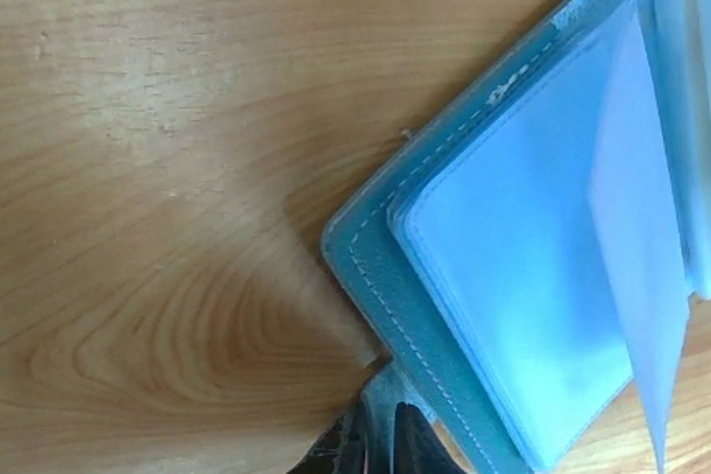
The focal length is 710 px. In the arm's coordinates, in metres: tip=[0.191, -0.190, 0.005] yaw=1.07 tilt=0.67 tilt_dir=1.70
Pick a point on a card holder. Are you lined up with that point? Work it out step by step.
Card holder: at (613, 176)
Where the gripper would land if lowered vertically: (364, 406)
Gap right in the picture ≈ 0.051 m
Gap up in the picture ≈ 0.046 m
Picture right, in the arm's axes = (cos(yaw), sin(yaw)) = (cos(1.07), sin(1.07)) = (0.480, 0.877)
Picture up, in the arm's axes = (-sin(yaw), cos(yaw)) = (-0.877, 0.480)
Move = gap right × picture right + gap up × picture up = 0.051 × (0.480, 0.877) + 0.046 × (-0.877, 0.480) = (-0.016, 0.067) m
Target = tip + move = (0.191, -0.190) + (-0.016, 0.067) = (0.175, -0.123) m
Length of the move = √((-0.016)² + 0.067²) = 0.069 m
Lined up (within 0.02 m)? 0.069 ≥ 0.02, so no
